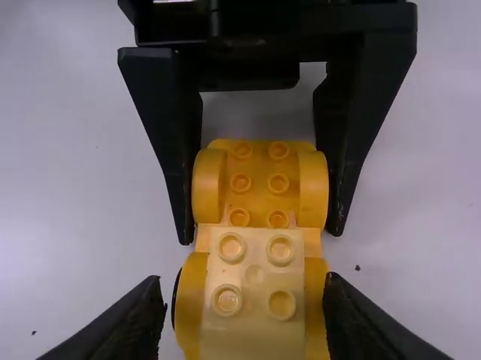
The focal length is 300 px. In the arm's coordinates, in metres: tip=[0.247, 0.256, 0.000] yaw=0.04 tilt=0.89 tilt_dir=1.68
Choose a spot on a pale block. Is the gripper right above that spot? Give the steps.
Pale block: pixel (255, 288)
Where the gripper would land: (245, 293)
Offset right in the image ≈ 0.003 m
Offset up in the image ≈ 0.002 m
Image right, in the arm's axes = (cos(yaw), sin(yaw)) = (cos(0.04), sin(0.04)) = (0.999, 0.040)
Image up, in the arm's axes = (-sin(yaw), cos(yaw)) = (-0.040, 0.999)
Move = offset right · image right + offset up · image up = 0.003 · (0.999, 0.040) + 0.002 · (-0.040, 0.999) = (0.003, 0.002) m
Goal = tip + move = (0.247, 0.256) + (0.003, 0.002) = (0.250, 0.258) m
Length of the move = √(0.003² + 0.002²) = 0.004 m
Lined up (within 0.02 m)? 0.004 < 0.02, so yes
